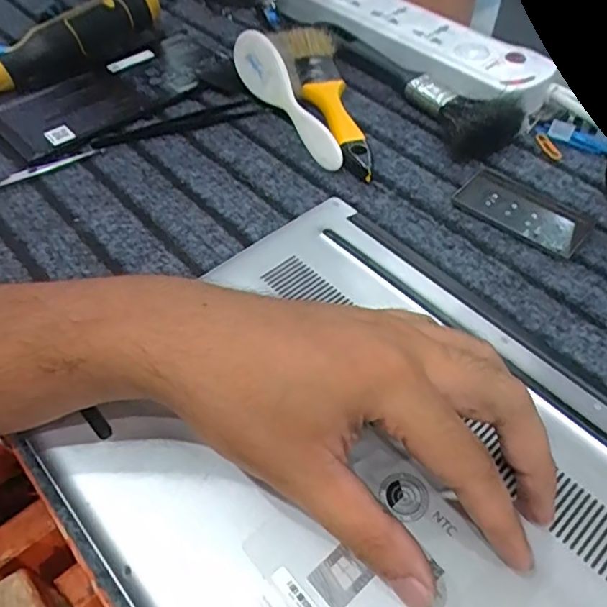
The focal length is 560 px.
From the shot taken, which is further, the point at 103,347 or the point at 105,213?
the point at 105,213

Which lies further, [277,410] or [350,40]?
[350,40]

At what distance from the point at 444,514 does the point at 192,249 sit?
20.5 cm

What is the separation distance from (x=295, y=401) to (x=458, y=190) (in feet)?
0.790

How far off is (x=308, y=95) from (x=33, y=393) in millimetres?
311

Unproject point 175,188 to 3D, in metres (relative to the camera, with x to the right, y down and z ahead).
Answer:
(-0.085, -0.077, 0.375)

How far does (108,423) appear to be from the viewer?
244 mm

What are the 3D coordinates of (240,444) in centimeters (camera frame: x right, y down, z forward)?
(-2.2, 4.8, 19.2)

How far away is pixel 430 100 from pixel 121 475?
1.100ft

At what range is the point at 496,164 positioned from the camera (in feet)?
1.287

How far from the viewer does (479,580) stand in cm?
20.5

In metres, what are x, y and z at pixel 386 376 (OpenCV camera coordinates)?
(0.027, 0.023, 0.180)

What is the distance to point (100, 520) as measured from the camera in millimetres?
221

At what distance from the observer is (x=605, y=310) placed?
310 millimetres

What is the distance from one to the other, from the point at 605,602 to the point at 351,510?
100 millimetres

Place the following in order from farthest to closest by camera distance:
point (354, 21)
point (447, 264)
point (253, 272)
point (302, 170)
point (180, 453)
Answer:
point (354, 21)
point (302, 170)
point (447, 264)
point (253, 272)
point (180, 453)

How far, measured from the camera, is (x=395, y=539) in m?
0.190

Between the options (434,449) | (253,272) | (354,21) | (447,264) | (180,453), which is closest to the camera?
(434,449)

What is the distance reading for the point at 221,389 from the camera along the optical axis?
0.620ft

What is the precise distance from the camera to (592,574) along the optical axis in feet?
0.677

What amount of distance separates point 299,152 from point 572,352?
223 mm

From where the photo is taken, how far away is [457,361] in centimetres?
19.8

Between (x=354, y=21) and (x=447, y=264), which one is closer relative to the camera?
(x=447, y=264)
